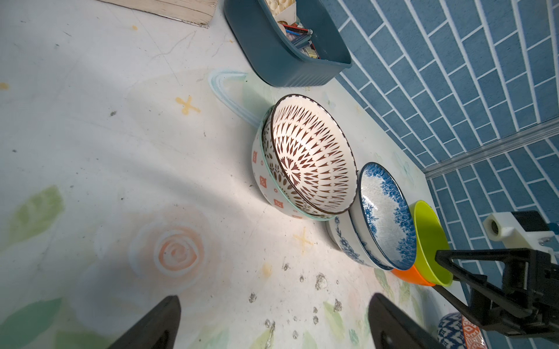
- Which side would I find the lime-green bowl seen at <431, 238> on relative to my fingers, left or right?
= right
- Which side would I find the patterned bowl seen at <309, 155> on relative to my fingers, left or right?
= right
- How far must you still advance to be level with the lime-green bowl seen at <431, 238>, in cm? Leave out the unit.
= 18.2
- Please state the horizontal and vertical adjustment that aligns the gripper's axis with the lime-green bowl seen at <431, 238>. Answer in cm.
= right: 25.5 and down: 12.3
